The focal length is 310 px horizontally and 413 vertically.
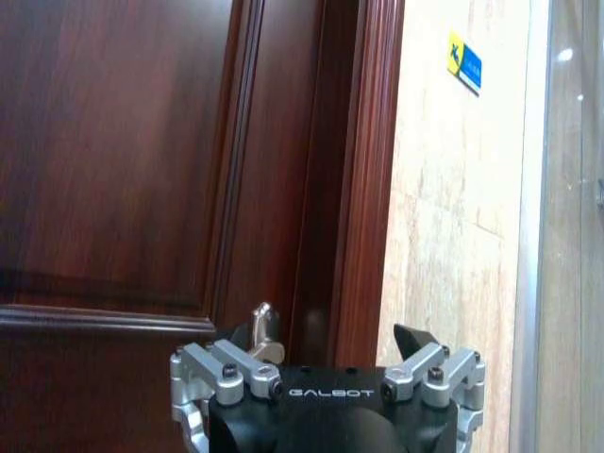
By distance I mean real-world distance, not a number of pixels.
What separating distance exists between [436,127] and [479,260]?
233 mm

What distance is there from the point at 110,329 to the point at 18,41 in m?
0.244

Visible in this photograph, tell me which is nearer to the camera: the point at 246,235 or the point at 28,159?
the point at 28,159

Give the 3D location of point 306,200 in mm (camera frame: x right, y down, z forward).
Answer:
(-3, -34, 500)

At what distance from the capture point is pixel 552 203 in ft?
2.364

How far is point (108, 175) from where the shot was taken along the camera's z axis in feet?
1.163

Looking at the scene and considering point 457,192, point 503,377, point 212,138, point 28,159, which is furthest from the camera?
point 503,377

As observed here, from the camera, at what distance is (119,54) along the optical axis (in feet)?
1.191

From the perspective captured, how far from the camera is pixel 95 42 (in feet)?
1.148

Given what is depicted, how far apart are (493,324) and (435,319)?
20.7 centimetres

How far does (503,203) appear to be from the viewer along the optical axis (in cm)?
69.0

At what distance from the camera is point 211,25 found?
1.399 ft

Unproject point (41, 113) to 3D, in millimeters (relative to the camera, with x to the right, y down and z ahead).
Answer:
(-283, -91, 322)

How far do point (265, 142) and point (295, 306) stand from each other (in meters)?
0.197

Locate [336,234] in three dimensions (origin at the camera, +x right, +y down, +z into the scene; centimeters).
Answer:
(4.0, 0.6, 43.2)

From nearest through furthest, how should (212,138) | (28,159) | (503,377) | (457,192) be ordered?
(28,159) → (212,138) → (457,192) → (503,377)

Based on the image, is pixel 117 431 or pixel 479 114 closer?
pixel 117 431

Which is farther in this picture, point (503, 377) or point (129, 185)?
point (503, 377)

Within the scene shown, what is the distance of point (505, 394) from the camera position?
679 mm

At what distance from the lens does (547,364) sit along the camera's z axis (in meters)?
0.674

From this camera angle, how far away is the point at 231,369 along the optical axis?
0.124 metres

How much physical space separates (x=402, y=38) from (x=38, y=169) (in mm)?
514

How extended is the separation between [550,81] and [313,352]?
78.1 centimetres
